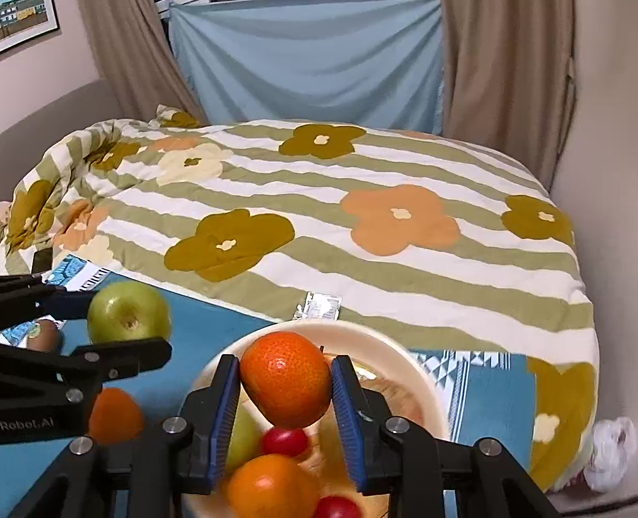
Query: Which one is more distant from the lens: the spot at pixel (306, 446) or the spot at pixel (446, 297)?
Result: The spot at pixel (446, 297)
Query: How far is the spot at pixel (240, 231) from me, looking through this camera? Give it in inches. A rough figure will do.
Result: 28 in
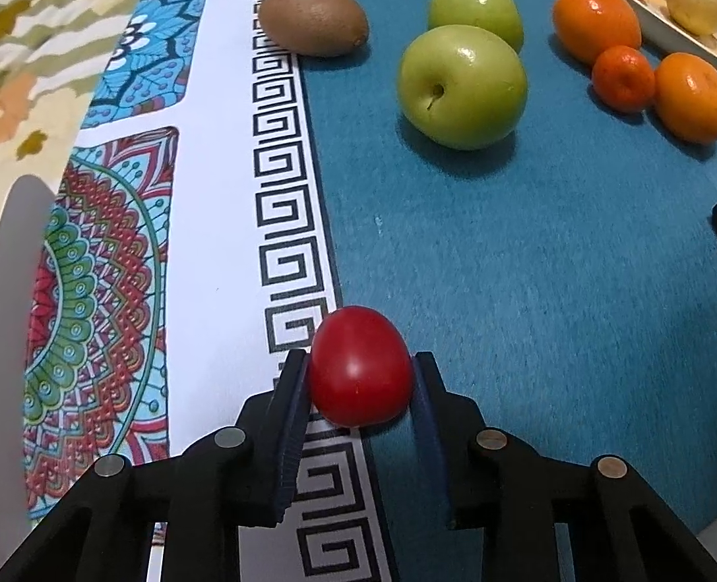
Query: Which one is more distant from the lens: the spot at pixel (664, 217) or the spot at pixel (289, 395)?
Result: The spot at pixel (664, 217)
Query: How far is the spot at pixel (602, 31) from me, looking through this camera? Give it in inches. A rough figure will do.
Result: 7 in
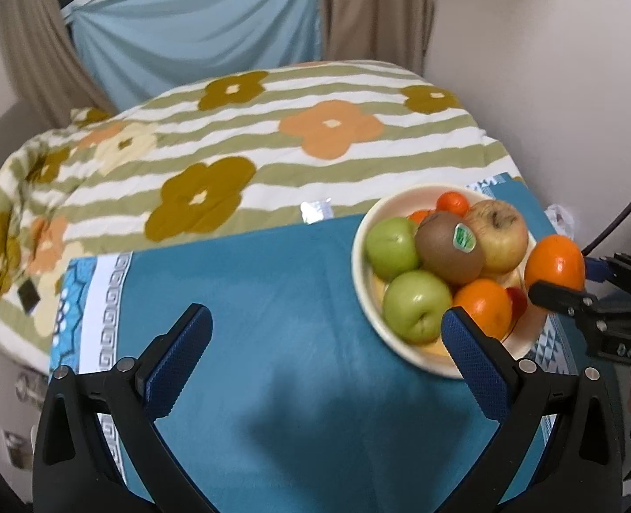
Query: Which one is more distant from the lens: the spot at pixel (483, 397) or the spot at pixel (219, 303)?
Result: The spot at pixel (219, 303)
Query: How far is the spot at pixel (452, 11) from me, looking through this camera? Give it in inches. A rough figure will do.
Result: 26 in
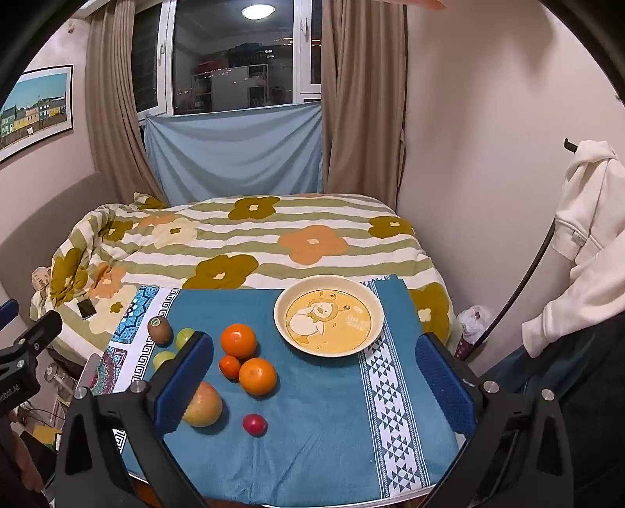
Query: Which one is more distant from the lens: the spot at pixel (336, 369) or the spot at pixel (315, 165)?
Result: The spot at pixel (315, 165)
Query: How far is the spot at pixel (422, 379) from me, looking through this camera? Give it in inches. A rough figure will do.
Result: 13 in
